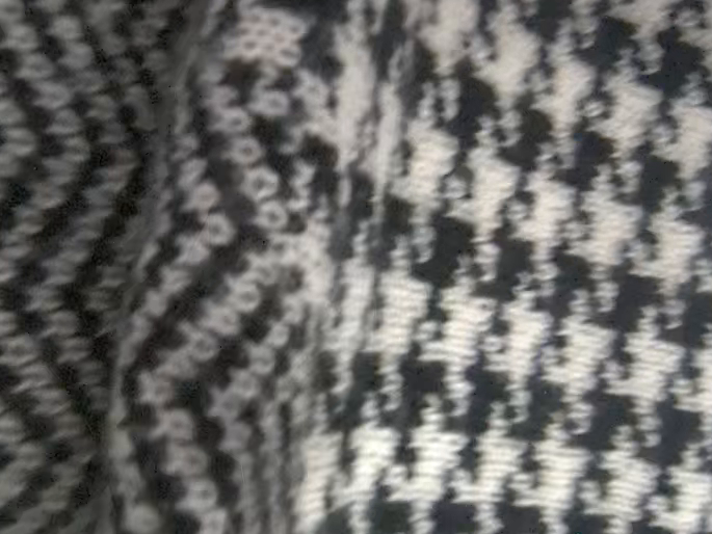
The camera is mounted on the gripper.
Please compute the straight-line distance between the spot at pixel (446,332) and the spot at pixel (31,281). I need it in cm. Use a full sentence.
Measured point to point, the spot at pixel (446,332) and the spot at pixel (31,281) are 8.2 cm apart.
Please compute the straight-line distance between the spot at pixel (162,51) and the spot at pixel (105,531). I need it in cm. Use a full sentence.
Measured point to point, the spot at pixel (162,51) and the spot at pixel (105,531) are 7.6 cm apart.
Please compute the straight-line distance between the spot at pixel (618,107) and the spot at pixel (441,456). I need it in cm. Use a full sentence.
Measured point to point, the spot at pixel (618,107) and the spot at pixel (441,456) are 8.4 cm apart.
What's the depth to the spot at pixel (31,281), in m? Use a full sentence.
The estimated depth of the spot at pixel (31,281) from the camera is 0.114 m.
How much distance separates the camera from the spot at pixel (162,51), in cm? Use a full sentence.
Seen from the camera, the spot at pixel (162,51) lies at a depth of 12.2 cm.
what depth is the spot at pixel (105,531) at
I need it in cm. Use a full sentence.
The camera sees the spot at pixel (105,531) at a depth of 9.3 cm.
